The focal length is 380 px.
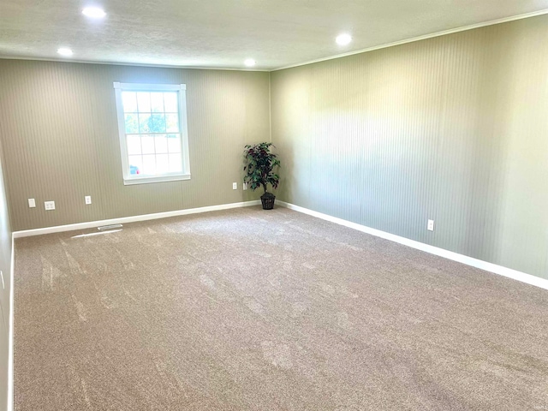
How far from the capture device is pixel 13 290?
3400 millimetres

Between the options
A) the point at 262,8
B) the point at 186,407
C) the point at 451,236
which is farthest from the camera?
the point at 451,236

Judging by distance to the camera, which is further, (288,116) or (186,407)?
(288,116)

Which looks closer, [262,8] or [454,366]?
[454,366]

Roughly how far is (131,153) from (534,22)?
5.14 meters

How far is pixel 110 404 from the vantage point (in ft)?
6.59

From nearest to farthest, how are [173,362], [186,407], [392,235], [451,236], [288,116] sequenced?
[186,407] < [173,362] < [451,236] < [392,235] < [288,116]

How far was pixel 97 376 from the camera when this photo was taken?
88.2 inches

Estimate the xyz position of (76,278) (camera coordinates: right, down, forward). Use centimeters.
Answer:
(-193, 71, 371)

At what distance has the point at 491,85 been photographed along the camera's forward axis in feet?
11.5

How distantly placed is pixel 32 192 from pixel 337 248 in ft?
13.5

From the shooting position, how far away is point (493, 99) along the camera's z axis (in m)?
3.52

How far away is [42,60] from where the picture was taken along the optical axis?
16.1 ft

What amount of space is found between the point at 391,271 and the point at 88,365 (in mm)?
2727

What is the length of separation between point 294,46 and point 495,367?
3.64 m

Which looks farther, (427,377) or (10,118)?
(10,118)

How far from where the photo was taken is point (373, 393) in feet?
6.76

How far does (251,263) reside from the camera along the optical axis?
4027mm

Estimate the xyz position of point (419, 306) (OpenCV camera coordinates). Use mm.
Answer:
(1172, 807, 3049)

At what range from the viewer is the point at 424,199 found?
14.1 ft

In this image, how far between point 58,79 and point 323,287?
443cm

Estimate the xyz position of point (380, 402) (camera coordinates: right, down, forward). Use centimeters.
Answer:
(56, 103, 199)

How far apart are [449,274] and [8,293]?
3.86m
